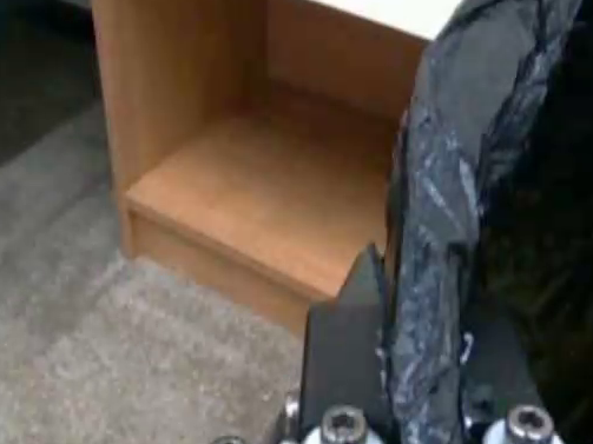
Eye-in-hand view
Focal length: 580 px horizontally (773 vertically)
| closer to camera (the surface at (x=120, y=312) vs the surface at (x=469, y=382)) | surface at (x=469, y=382) |
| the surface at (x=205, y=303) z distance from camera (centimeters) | 64 |
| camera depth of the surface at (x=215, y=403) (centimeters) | 55 |
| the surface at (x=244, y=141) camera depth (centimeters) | 73 |
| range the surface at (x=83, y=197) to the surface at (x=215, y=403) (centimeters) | 32 |
